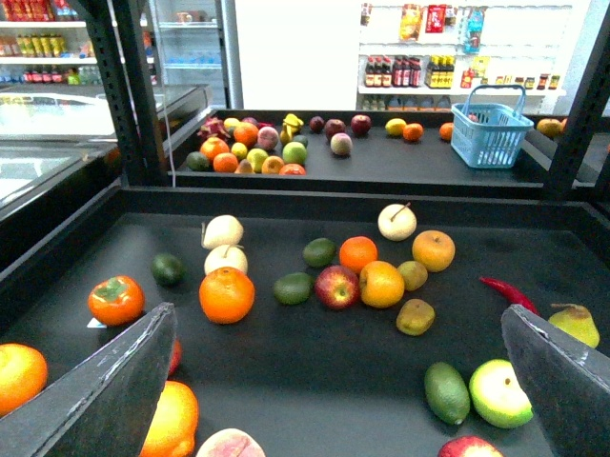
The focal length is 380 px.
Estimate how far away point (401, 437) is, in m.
0.51
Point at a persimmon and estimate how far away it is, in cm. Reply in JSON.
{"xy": [115, 299], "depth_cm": 64.5}
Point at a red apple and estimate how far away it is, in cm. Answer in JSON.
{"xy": [338, 287], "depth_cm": 68.9}
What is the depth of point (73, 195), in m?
0.93
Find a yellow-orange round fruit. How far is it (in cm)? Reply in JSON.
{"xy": [382, 285], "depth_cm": 69.2}
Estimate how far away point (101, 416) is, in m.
0.07
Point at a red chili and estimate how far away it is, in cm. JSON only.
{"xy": [510, 292], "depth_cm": 73.6}
